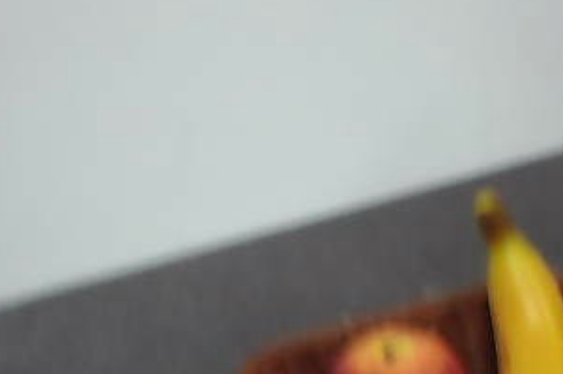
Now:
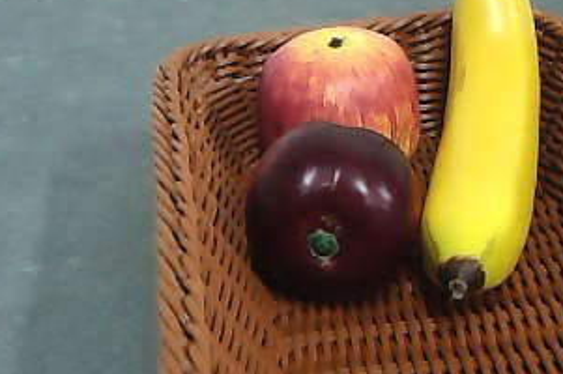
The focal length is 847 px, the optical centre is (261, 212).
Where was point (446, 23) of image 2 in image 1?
[483, 303]
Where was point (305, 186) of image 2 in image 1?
out of view
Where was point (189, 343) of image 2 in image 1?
out of view
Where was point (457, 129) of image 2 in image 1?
out of view
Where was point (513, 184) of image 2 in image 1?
out of view
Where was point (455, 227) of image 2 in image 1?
out of view
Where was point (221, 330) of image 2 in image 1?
out of view
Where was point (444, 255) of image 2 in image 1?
out of view
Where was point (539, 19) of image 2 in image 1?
out of view
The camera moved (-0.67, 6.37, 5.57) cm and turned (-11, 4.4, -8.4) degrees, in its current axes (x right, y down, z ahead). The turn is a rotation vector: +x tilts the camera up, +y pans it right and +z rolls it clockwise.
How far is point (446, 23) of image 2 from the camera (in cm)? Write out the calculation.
Same point in image 1: (483, 303)
Lens distortion: small
With the camera's turn undone = (483, 303) rotated by (11, -4.4, 8.4) degrees = (410, 166)
Parallax in y = 166 - 23 = 143 px
Pixels from centre = 166 - 212 = -46 px
Depth = (focal length × move down - pixels from centre × move ahead) / parallax = (847 × 6.37 - (-46) × 5.57) / 143 = (5395.39 - (-256.22)) / 143 = 5651.61 / 143 = 39.5 cm
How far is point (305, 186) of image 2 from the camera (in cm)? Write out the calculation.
Same point in image 1: out of view, so can't triangulate
Depth ≈ 28.7 cm
